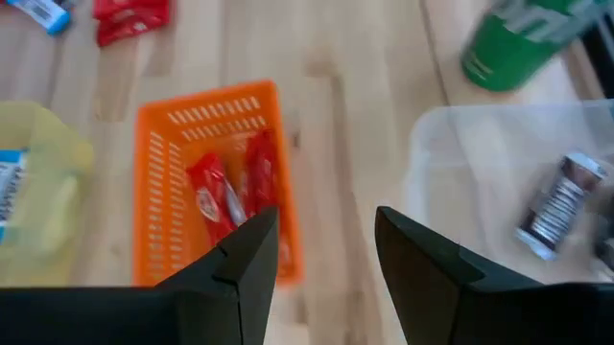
From where the picture was taken, point (129, 144) is about 30 centimetres away.
The nearer to the camera, of point (335, 244) and point (386, 80), is point (335, 244).
The dark-wrapped candy bar near (558, 202) and point (341, 21) sit about 25 centimetres from each other.
Along the camera's viewing axis, the dark-wrapped candy bar near (558, 202) is 23 centimetres out.
From the lens, point (341, 308) is about 24 centimetres away.
The range from the camera to point (304, 216) is 26 centimetres.
The distance between the lens and point (341, 21) is 32 centimetres.
